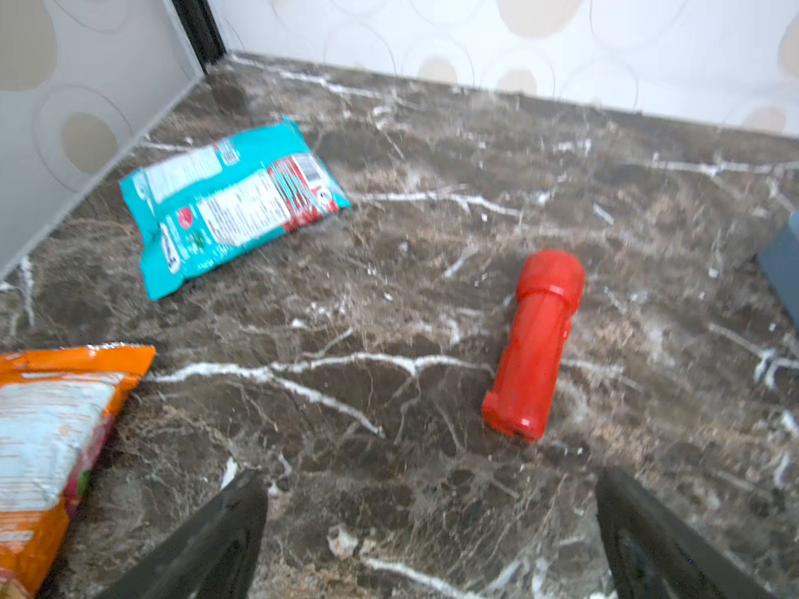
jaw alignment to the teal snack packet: left: 16.4 cm, then up: 3.5 cm
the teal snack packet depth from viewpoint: 27.6 cm
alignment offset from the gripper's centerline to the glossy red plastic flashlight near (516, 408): right: 5.0 cm, then down: 5.3 cm
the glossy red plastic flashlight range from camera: 19.4 cm
